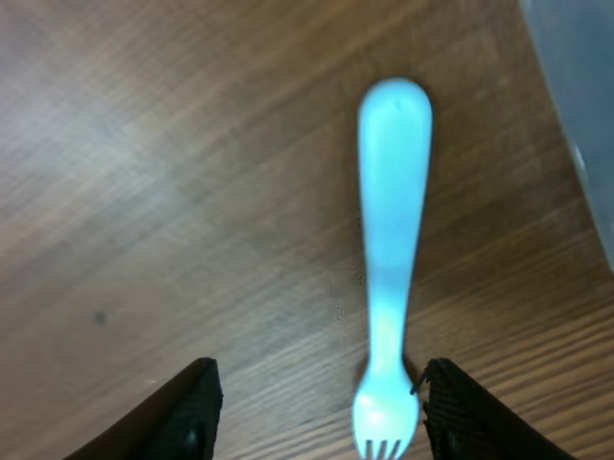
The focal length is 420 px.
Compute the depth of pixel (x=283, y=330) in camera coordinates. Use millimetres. 162 millimetres
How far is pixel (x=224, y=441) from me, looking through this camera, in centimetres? 18.6 centimetres
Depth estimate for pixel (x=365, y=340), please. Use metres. 0.160 metres
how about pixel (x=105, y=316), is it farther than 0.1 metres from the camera Yes
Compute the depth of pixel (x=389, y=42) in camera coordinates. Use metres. 0.122 metres
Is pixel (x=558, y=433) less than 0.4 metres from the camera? Yes
